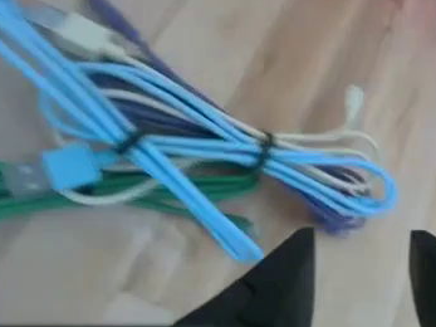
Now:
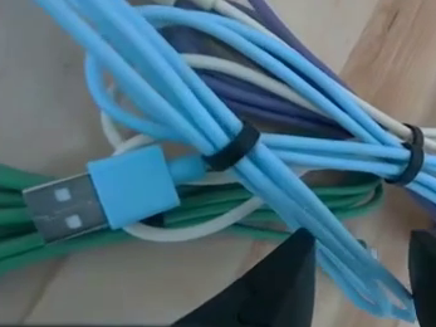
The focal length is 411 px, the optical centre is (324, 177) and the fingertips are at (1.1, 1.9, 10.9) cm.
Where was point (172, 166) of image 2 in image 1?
[98, 157]
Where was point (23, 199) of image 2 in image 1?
[0, 173]
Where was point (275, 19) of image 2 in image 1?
[167, 67]
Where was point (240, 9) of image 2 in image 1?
[141, 62]
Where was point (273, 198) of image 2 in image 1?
[159, 176]
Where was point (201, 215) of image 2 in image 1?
[117, 189]
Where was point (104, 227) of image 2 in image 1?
[50, 189]
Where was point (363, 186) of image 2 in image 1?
[242, 176]
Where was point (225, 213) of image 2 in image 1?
[135, 187]
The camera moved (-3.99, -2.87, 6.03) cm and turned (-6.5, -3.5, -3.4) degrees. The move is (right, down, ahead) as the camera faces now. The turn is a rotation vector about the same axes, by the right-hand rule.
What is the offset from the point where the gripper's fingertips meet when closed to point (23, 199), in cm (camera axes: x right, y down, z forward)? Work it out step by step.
In image 1: (0, 173)
Lens distortion: small
Without the rotation = (0, 173) rotated by (6.5, 3.5, 3.4) degrees = (38, 109)
Shift in y = 109 - 199 = -90 px
Pixels from centre = 109 - 177 = -68 px
Depth = (focal length × move down - pixels from centre × move ahead) / shift = (411 × (-2.87) - (-68) × 6.03) / (-90) = (-1179.57 - (-410.04)) / (-90) = -769.53 / (-90) = 8.6 cm
Right of the camera = (x - centre x) × depth / focal length = (23 - 324) × 8.6 / 411 = -6.3 cm
Down from the camera = (y - centre y) × depth / focal length = (199 - 177) × 8.6 / 411 = 0.5 cm
Offset = (right, down, depth) - fingertips = (-6.3, 0.5, 8.6) - (1.1, 1.9, 10.9) = (-7.4, -1.4, -2.3) cm
Would closing now pinch that exact spot? no
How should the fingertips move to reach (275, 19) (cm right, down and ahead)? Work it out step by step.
In image 1: (167, 67)
Lens distortion: small
Without the rotation = (167, 67) rotated by (6.5, 3.5, 3.4) degrees = (198, 9)
Shift in x = 198 - 275 = -77 px
Pixels from centre = 198 - 324 = -126 px
Depth = (focal length × move right - pixels from centre × move ahead) / shift = (411 × (-3.99) - (-126) × 6.03) / (-77) = (-1639.89 - (-759.78)) / (-77) = -880.11 / (-77) = 11.4 cm
Right of the camera = (x - centre x) × depth / focal length = (275 - 324) × 11.4 / 411 = -1.4 cm
Down from the camera = (y - centre y) × depth / focal length = (19 - 177) × 11.4 / 411 = -4.4 cm
Offset = (right, down, depth) - fingertips = (-1.4, -4.4, 11.4) - (1.1, 1.9, 10.9) = (-2.5, -6.3, 0.5) cm
Would closing now pinch that exact spot? no
